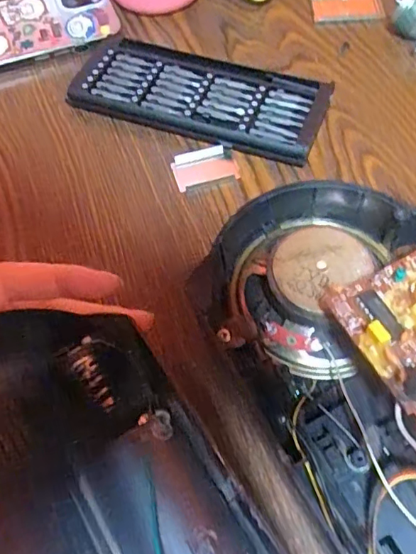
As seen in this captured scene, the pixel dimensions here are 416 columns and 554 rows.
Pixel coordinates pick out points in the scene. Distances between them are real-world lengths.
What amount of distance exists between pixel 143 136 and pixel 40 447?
0.621 feet

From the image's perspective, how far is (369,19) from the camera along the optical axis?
1.161 ft

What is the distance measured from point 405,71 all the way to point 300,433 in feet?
0.822

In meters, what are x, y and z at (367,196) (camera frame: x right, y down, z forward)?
(0.069, -0.035, 0.225)

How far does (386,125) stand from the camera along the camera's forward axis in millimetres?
311

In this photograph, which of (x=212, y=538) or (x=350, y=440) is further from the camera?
(x=350, y=440)

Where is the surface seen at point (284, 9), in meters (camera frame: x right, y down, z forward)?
(0.052, -0.183, 0.350)

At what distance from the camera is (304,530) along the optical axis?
0.208 meters

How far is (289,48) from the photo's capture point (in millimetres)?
337

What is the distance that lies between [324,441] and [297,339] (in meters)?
0.039

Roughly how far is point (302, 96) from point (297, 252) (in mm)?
132

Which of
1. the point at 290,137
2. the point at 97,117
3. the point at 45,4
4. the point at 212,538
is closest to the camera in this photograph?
the point at 212,538

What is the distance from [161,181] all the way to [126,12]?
0.512ft

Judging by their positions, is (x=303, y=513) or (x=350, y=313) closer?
(x=350, y=313)

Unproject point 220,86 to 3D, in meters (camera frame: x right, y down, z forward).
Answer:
(0.007, -0.114, 0.307)

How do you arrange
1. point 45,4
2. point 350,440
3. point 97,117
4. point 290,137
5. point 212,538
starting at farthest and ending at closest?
point 45,4 → point 97,117 → point 290,137 → point 350,440 → point 212,538

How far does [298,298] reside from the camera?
0.202 metres

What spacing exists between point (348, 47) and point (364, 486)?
275 millimetres

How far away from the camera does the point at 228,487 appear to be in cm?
19.0

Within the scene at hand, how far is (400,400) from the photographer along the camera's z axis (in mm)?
169

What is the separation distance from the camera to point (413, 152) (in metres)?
0.303

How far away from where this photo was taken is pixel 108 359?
20.4cm

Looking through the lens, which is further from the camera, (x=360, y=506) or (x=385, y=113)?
(x=385, y=113)
